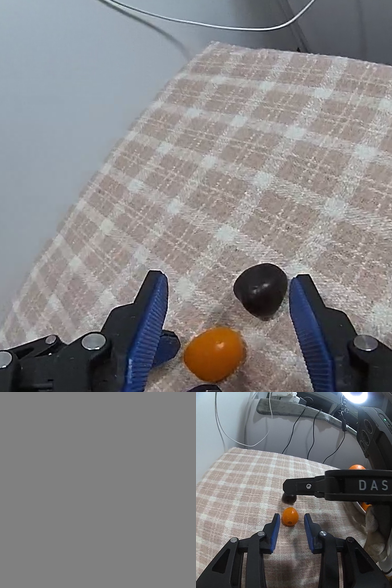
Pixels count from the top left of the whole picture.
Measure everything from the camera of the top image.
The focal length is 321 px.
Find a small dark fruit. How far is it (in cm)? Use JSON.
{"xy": [260, 289], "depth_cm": 14.0}
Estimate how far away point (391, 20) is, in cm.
31.4
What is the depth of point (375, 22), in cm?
33.3
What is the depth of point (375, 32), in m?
0.347
